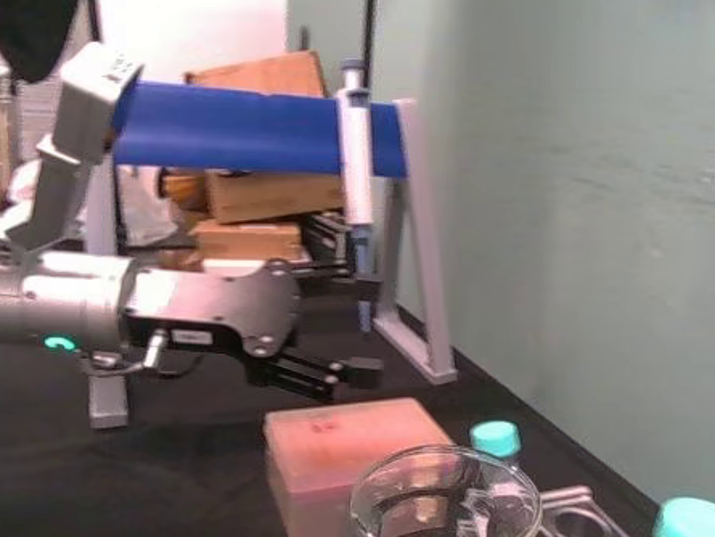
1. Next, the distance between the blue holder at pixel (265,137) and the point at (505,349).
0.85 metres.
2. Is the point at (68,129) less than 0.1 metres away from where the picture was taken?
No.
